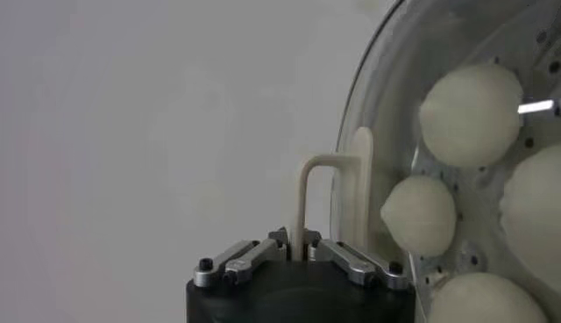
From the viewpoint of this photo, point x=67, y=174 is 19.2 inches away.
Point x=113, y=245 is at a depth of 19.7 inches.
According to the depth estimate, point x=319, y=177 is 20.7 inches from the camera.
